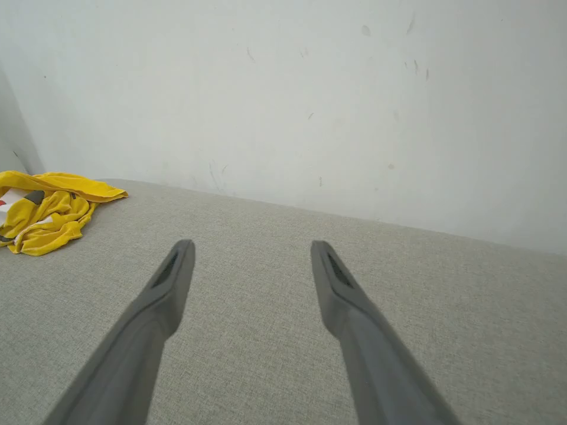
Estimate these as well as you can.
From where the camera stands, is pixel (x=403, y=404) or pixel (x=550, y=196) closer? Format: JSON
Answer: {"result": "pixel (x=403, y=404)"}
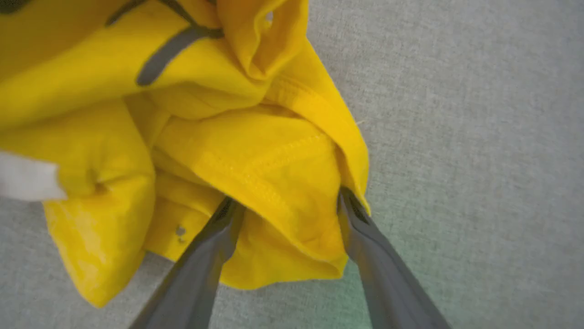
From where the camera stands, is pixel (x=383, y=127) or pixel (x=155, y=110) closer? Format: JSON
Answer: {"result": "pixel (x=155, y=110)"}
